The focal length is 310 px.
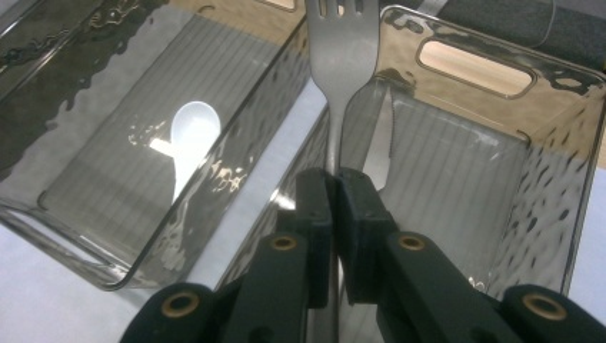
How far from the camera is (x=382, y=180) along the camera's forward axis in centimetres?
25.2

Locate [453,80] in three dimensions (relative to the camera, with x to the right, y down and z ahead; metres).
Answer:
(0.124, -0.075, 0.254)

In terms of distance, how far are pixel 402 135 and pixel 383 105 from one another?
0.033 meters

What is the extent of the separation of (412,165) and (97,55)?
27.6 centimetres

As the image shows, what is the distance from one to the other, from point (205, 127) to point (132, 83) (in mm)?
104

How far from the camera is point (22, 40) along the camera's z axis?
0.793 feet

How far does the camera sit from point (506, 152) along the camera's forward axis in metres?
0.259

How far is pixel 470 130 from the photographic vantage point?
26.8cm

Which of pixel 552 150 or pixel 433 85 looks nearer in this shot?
pixel 552 150

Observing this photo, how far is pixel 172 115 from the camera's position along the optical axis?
0.939ft

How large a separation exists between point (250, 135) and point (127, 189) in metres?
0.121

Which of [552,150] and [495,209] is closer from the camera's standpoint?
[552,150]

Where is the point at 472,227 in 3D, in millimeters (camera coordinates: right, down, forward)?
(131, 43, 238)

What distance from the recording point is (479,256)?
230mm

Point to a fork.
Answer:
(342,65)

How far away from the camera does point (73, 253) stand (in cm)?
18.0

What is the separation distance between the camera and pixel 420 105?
27.9 centimetres

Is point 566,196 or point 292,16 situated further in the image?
point 292,16
